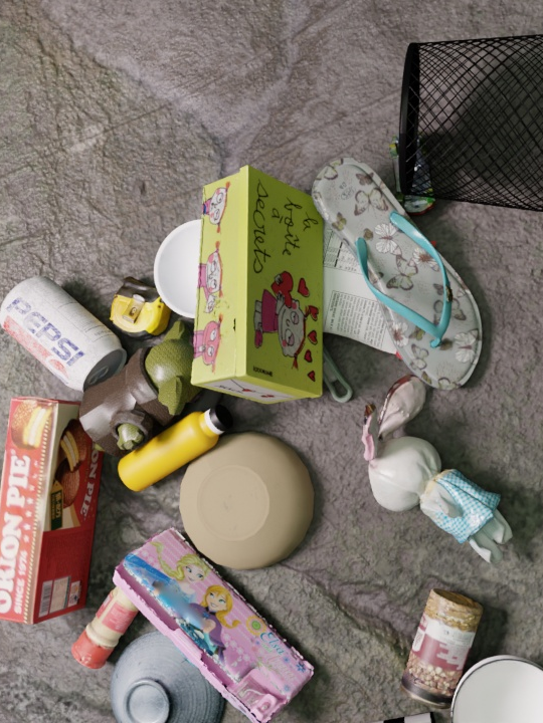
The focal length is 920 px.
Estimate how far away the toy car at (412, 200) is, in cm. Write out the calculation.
Edge pixels: (395, 137), (421, 214)
Real size: about 8.8 cm
Size in pixels = sqrt((421 - 395)^2 + (214 - 137)^2) = 81 px
Depth = focal length * real size / size in pixels = 920 * 8.8 / 81 = 100.0 cm
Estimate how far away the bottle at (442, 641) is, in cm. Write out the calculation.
Edge pixels: (458, 593), (423, 702)
Real size: about 11.6 cm
Size in pixels = sqrt((458 - 423)^2 + (702 - 593)^2) = 114 px
Depth = focal length * real size / size in pixels = 920 * 11.6 / 114 = 93.6 cm
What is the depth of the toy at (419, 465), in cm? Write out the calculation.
Edge pixels: (389, 388), (501, 558)
Real size: about 20.8 cm
Size in pixels = sqrt((501 - 389)^2 + (558 - 388)^2) = 204 px
Depth = focal length * real size / size in pixels = 920 * 20.8 / 204 = 93.8 cm
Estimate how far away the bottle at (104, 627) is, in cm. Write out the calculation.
Edge pixels: (128, 598), (81, 664)
Real size: about 9.0 cm
Size in pixels = sqrt((128 - 81)^2 + (664 - 598)^2) = 81 px
Depth = focal length * real size / size in pixels = 920 * 9.0 / 81 = 102.2 cm
